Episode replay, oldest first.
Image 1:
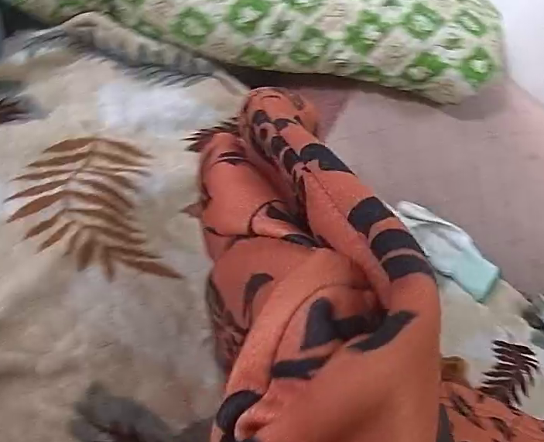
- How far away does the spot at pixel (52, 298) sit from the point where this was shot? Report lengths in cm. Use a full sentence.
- The range from the camera to the spot at pixel (52, 298) is 27.1 centimeters.
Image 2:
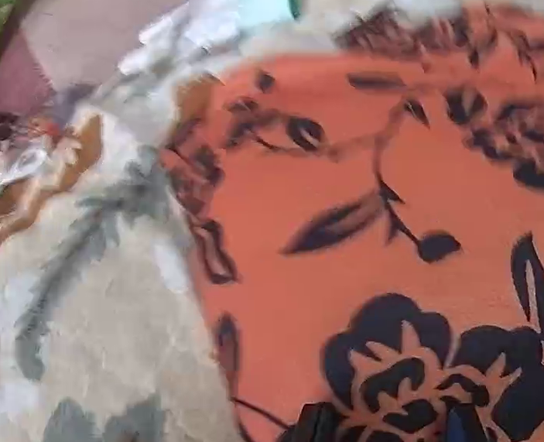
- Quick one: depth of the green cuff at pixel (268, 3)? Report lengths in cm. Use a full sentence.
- The photo places the green cuff at pixel (268, 3) at a depth of 40.3 centimeters.
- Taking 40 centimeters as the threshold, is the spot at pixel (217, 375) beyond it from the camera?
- no
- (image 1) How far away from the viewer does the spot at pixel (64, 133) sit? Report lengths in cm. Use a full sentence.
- The scene depth at the spot at pixel (64, 133) is 38.9 centimeters.
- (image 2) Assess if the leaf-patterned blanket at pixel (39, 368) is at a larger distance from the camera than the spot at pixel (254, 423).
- yes
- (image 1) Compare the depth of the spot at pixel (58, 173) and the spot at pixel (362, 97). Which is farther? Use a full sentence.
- Ranking the spot at pixel (58, 173) and the spot at pixel (362, 97) by depth, the farther comes out as the spot at pixel (362, 97).
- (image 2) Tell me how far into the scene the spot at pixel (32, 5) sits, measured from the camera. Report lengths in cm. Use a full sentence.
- From where the picture was taken, the spot at pixel (32, 5) is about 40.3 centimeters away.
